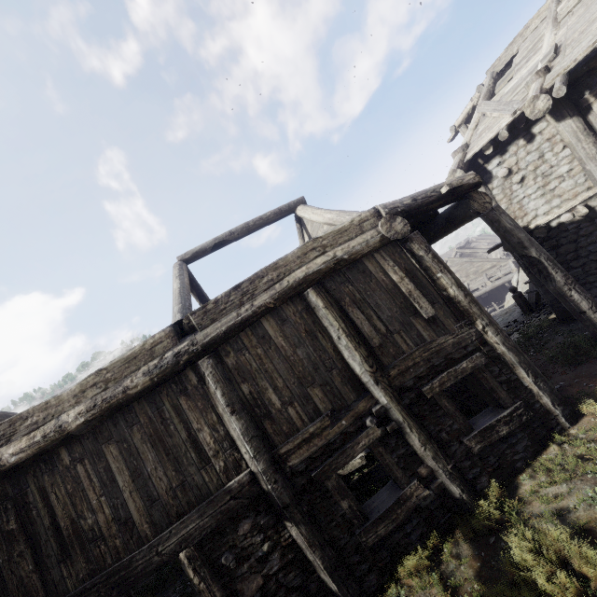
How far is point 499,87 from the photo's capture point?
10469mm

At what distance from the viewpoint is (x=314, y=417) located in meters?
5.34

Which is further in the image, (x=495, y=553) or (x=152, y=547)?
(x=152, y=547)

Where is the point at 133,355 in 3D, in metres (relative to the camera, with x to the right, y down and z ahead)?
(-2.96, 1.03, 5.37)

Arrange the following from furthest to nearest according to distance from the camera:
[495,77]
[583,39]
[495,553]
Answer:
[495,77]
[583,39]
[495,553]

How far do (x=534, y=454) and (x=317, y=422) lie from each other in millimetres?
3980

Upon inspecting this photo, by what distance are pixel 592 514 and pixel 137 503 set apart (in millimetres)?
6661

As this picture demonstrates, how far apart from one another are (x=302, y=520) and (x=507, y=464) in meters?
3.76

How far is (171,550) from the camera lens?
4707mm

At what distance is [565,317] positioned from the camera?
30.2ft

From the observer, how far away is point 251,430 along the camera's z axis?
5.08 meters

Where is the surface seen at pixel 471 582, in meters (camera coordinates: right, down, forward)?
(2.35, 3.85, 4.05)

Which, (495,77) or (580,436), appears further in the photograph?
(495,77)

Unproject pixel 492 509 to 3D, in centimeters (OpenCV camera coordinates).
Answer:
(313, 340, 480)

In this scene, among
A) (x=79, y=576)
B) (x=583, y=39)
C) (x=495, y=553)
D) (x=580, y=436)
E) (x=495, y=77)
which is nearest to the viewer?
(x=495, y=553)

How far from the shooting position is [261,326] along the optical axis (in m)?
5.62

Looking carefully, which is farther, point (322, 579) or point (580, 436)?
point (580, 436)

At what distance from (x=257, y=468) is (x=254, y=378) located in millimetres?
1458

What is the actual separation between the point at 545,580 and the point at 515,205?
9.20 m

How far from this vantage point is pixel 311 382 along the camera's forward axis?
215 inches

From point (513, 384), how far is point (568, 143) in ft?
21.4

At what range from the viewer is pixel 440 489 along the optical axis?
5.12 metres

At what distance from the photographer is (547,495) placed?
4621 mm
